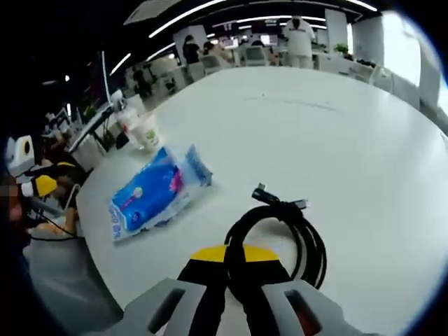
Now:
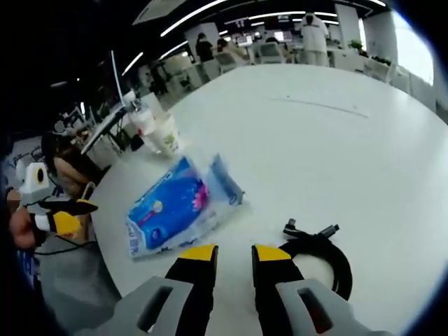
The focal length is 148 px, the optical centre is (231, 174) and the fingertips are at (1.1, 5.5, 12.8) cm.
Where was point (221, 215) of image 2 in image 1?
[193, 195]
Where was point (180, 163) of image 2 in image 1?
[159, 152]
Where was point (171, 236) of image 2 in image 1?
[150, 218]
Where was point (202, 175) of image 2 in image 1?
[178, 162]
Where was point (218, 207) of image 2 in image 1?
[191, 189]
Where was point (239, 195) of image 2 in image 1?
[208, 177]
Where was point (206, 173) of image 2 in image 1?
[181, 161]
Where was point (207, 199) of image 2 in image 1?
[182, 183]
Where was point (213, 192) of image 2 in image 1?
[186, 177]
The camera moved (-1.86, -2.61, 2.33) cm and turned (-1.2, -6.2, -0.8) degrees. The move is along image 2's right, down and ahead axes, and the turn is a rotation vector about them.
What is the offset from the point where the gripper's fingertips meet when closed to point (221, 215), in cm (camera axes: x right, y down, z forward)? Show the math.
Match in image 1: (193, 195)
Lens distortion: small
Without the rotation = (193, 195) rotated by (1.2, 6.2, 0.8) degrees = (209, 191)
Parallax in y = 191 - 215 = -24 px
Pixels from centre = 191 - 174 = 17 px
Depth = (focal length * move down - pixels from centre * move ahead) / parallax = (148 * (-2.61) - 17 * 2.33) / (-24) = (-386.28 - 39.61) / (-24) = -425.89 / (-24) = 17.7 cm
Right of the camera = (x - centre x) * depth / focal length = (221 - 231) * 17.7 / 148 = -1.2 cm
Down from the camera = (y - centre y) * depth / focal length = (215 - 174) * 17.7 / 148 = 4.9 cm
From the fingertips = (right, down, depth) - fingertips = (-1.2, 4.9, 17.7) - (1.1, 5.5, 12.8) = (-2.3, -0.6, 4.9) cm
Between the fingers? no
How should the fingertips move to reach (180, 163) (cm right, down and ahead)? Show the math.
Match in image 1: (159, 152)
Lens distortion: too large to triangulate
Depth: about 21.1 cm
Right of the camera: about -7.5 cm
Down from the camera: about -1.7 cm
From the fingertips = (right, down, depth) - fingertips = (-7.5, -1.7, 21.1) - (1.1, 5.5, 12.8) = (-8.6, -7.2, 8.3) cm
Between the fingers? no
